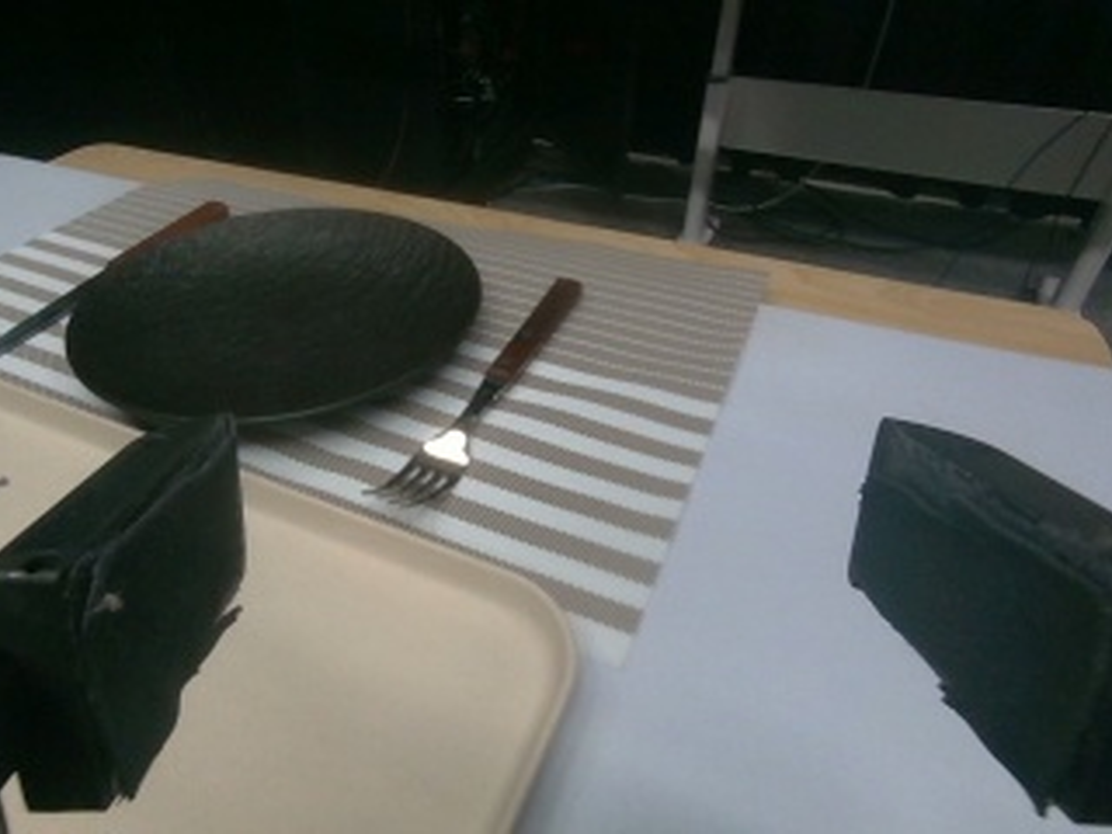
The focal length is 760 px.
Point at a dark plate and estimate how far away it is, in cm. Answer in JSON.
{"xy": [297, 307], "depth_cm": 41.1}
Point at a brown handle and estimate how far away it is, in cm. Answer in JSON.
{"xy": [557, 304], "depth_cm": 40.8}
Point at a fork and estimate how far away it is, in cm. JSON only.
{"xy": [429, 477], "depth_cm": 31.5}
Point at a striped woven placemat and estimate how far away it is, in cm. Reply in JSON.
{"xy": [561, 509], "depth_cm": 30.0}
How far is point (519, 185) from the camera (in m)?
2.13
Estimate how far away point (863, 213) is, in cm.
193.2
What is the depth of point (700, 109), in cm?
204.7
